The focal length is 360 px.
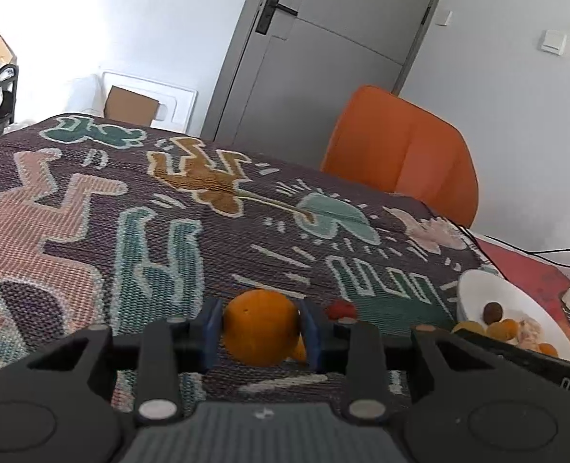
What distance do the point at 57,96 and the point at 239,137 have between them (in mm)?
907

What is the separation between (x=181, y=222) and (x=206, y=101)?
4.723 ft

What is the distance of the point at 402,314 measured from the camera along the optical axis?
12.32 inches

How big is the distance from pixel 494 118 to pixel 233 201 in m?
1.191

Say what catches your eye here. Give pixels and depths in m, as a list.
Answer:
- patterned woven cloth [75, 235]: 0.234 m
- plate [478, 288]: 0.364 m
- grey door [339, 9]: 1.443 m

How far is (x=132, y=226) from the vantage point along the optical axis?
0.887 feet

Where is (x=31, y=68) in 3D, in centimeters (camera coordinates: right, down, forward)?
(-121.4, -78.3, 127.0)

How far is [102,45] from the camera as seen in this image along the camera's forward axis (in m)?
1.316

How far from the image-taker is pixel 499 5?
3.499ft

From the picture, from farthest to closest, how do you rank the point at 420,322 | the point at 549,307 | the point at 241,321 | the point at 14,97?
the point at 14,97
the point at 549,307
the point at 420,322
the point at 241,321

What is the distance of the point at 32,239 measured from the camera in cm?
21.0

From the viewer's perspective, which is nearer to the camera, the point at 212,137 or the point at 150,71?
the point at 150,71

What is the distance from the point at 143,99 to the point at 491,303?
157.1cm

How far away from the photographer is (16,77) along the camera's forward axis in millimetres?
1236

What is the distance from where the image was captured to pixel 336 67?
1.606m

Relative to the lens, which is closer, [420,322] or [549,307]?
[420,322]

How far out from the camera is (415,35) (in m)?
1.568

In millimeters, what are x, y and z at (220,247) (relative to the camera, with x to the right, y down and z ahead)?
(-54, 13, 295)
